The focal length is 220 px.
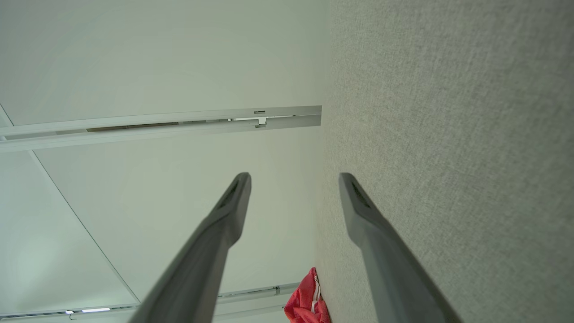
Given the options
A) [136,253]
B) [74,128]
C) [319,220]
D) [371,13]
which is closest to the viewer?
[371,13]

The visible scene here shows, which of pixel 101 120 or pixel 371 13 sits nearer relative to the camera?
pixel 371 13

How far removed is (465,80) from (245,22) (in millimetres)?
627

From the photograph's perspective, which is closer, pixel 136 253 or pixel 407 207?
pixel 407 207

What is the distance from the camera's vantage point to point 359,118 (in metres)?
0.241

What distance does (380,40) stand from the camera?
191 millimetres

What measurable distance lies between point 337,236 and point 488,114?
28.5 centimetres

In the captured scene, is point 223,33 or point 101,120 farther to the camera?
point 101,120

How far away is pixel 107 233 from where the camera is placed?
0.936 meters

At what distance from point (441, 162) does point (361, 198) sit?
3.31 inches

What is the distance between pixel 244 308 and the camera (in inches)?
47.39

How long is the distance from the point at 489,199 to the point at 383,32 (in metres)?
0.151

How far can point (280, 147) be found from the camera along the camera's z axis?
2.723 ft

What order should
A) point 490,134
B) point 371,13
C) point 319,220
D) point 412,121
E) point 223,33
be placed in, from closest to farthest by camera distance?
point 490,134 < point 412,121 < point 371,13 < point 319,220 < point 223,33

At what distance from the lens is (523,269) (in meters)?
0.100

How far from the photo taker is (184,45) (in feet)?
2.020

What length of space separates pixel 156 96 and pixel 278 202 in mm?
601

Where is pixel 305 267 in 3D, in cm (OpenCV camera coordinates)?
(10.1, 59.3, 123.3)

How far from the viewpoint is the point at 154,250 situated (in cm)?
102.2

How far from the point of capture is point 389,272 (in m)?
0.063

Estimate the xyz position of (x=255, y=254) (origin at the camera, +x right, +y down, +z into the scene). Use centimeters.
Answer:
(-16.0, 47.4, 112.7)

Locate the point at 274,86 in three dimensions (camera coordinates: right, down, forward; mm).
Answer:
(-40, -236, 701)

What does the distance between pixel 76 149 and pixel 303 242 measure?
999 millimetres
